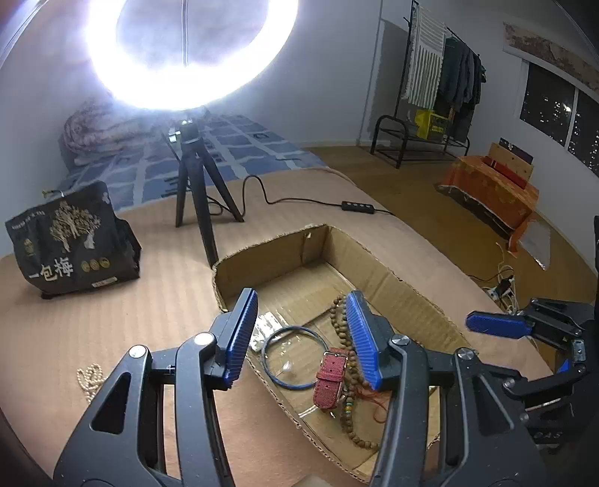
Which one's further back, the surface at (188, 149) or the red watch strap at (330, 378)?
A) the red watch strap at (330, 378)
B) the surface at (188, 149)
B)
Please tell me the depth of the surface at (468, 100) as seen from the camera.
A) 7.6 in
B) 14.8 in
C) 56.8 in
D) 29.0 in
C)
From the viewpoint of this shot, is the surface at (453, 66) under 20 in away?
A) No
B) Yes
A)
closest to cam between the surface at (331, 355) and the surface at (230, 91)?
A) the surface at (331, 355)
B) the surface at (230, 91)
A)
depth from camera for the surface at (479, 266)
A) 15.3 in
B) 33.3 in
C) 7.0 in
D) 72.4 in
B)
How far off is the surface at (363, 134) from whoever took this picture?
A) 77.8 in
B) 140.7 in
A)
